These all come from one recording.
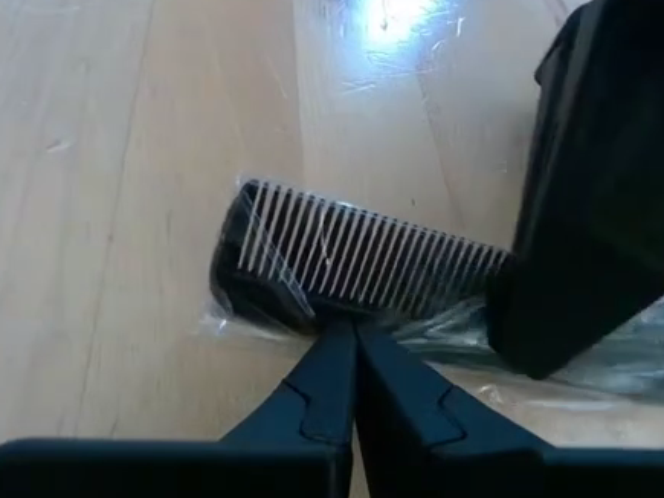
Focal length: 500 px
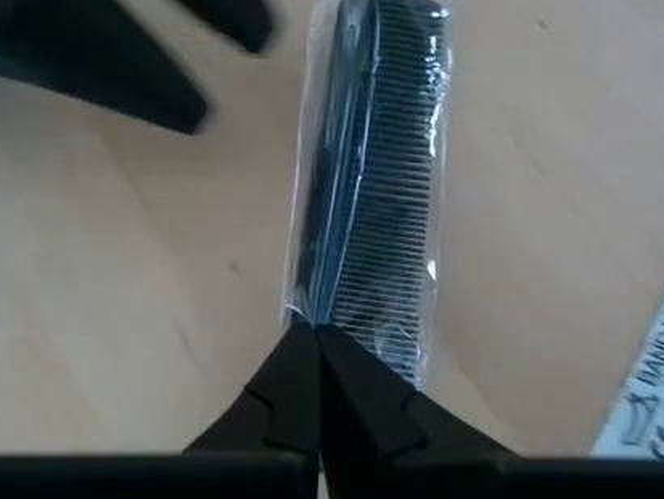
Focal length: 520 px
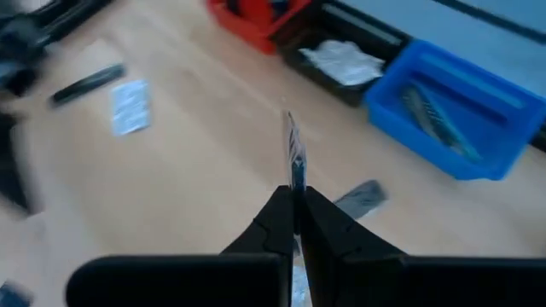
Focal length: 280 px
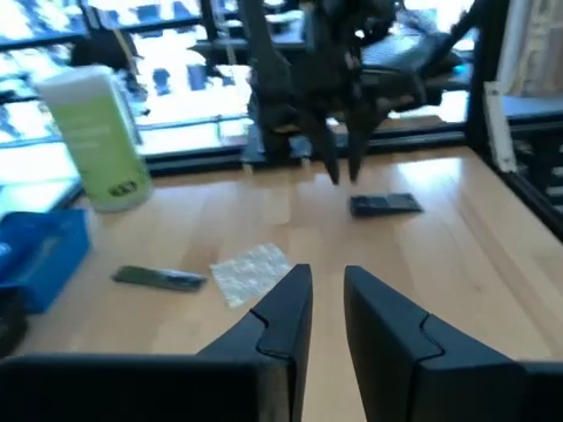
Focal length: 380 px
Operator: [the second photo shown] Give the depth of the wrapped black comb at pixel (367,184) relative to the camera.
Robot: Looking through the camera, the wrapped black comb at pixel (367,184) is about 0.13 meters away.
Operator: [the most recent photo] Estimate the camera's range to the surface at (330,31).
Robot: The depth of the surface at (330,31) is 0.40 meters.
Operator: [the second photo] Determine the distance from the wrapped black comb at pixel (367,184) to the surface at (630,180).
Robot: The real-world distance between the wrapped black comb at pixel (367,184) and the surface at (630,180) is approximately 0.06 meters.
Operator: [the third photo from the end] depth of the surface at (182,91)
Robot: The distance from the camera to the surface at (182,91) is 0.13 meters.
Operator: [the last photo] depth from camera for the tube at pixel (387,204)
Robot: By my estimate, the tube at pixel (387,204) is 0.53 meters from the camera.
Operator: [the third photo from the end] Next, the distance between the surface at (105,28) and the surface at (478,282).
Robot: distance from the surface at (105,28) to the surface at (478,282) is roughly 0.11 meters
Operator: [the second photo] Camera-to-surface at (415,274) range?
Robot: The distance between the lens and the surface at (415,274) is 0.13 meters.
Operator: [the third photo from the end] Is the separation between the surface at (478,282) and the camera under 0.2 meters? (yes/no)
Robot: yes
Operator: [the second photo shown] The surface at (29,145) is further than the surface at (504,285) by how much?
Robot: The additional distance from the camera to the surface at (29,145), beyond the surface at (504,285), is 0.02 meters.
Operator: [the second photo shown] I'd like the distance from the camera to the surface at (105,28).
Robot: The surface at (105,28) sits 0.12 meters from the camera.
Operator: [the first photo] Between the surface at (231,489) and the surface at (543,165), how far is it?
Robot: The straight-line distance between the surface at (543,165) and the surface at (231,489) is 0.09 meters.
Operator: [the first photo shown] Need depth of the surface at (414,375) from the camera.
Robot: The distance between the camera and the surface at (414,375) comes out to 0.08 meters.
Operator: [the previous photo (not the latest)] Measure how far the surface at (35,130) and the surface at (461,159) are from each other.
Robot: The straight-line distance between the surface at (35,130) and the surface at (461,159) is 0.57 meters.
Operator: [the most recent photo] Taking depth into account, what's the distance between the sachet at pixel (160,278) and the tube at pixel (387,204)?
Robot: From the sachet at pixel (160,278) to the tube at pixel (387,204) it is 0.32 meters.
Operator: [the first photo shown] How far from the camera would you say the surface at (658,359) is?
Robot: The surface at (658,359) sits 0.12 meters from the camera.
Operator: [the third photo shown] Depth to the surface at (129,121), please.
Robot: The surface at (129,121) sits 0.40 meters from the camera.
